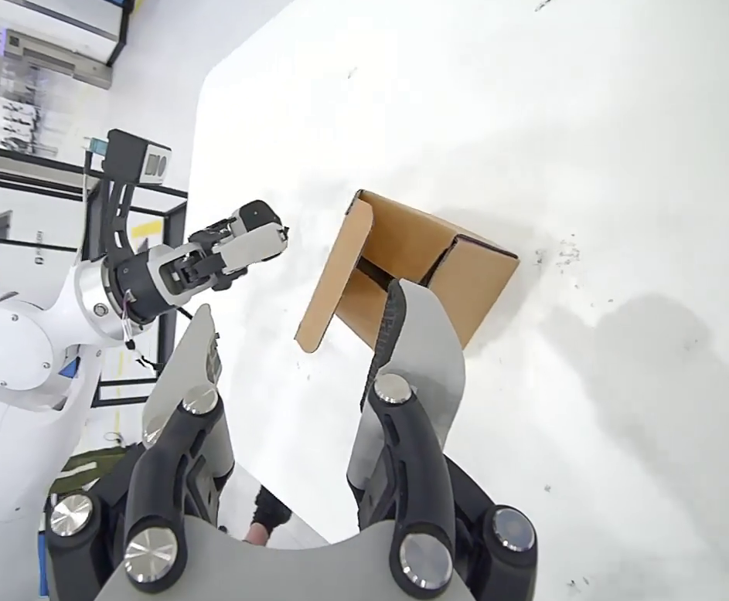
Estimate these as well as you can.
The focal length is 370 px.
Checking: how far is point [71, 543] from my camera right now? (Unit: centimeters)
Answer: around 5.6 centimetres
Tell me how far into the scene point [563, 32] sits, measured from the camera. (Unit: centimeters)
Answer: around 24.9 centimetres
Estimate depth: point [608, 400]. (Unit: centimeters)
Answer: around 22.5 centimetres
